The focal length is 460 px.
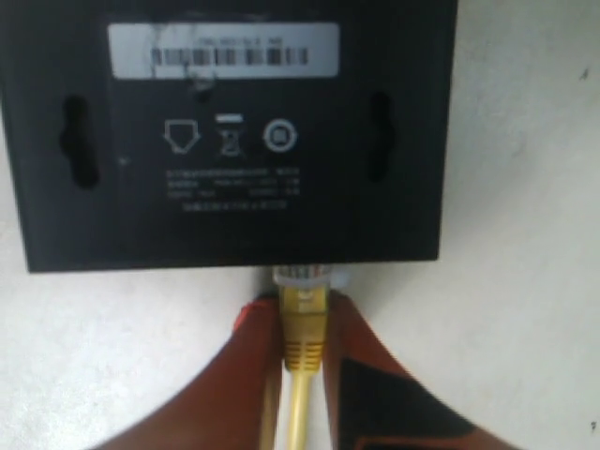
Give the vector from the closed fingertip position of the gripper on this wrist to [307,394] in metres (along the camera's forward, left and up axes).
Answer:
(0.002, -0.001, -0.018)

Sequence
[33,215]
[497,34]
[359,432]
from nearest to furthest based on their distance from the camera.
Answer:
[359,432]
[33,215]
[497,34]

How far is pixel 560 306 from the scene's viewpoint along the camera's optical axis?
0.133m

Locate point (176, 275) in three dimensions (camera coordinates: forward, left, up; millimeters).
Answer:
(118, 31, -18)

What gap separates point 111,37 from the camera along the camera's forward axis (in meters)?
0.079

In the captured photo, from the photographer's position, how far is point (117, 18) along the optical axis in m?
0.078

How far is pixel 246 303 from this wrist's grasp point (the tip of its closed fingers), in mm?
17

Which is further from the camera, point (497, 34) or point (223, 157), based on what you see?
point (497, 34)

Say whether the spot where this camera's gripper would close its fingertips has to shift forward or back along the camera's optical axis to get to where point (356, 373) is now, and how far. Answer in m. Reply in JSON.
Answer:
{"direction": "back", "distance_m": 0.040}

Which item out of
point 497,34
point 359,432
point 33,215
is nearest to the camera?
point 359,432

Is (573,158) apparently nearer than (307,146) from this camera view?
No

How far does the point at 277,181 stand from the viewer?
0.087m

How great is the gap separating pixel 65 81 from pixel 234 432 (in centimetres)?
6.3

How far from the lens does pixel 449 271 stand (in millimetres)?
126

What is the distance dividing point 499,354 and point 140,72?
12.1 cm

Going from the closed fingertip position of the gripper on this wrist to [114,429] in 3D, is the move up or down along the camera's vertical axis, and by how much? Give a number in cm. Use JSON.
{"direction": "down", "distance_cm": 3.0}

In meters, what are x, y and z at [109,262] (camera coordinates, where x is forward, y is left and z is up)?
(0.088, 0.036, -0.011)

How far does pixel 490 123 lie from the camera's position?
0.385 ft

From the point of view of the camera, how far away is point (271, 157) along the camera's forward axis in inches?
3.37

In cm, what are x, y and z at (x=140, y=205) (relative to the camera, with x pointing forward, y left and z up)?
(8.6, 2.9, 0.0)

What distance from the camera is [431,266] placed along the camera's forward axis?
0.411 feet

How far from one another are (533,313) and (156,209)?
109 millimetres

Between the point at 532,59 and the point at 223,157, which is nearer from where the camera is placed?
the point at 223,157

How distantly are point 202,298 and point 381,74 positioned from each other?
0.072 metres

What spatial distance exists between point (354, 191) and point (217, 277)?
4.9 cm

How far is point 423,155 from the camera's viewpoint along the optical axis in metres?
0.089

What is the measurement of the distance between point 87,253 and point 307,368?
2.22 inches
